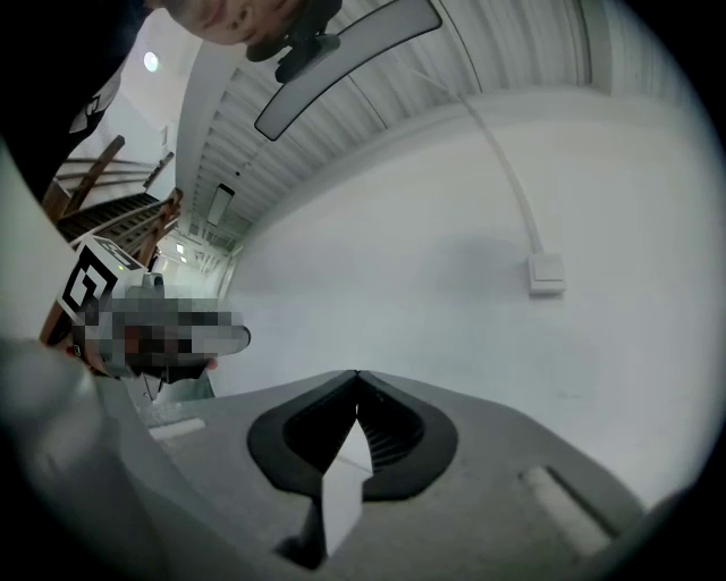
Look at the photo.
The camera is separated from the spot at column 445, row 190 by 54 centimetres.
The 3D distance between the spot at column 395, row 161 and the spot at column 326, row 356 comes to 99 centimetres.
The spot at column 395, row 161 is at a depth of 77 centimetres.
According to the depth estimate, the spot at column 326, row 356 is 63 centimetres from the camera.
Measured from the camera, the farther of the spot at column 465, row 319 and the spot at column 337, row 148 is the spot at column 337, row 148.
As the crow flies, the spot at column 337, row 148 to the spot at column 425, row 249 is 117 centimetres.
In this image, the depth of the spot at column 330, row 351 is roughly 62 centimetres.
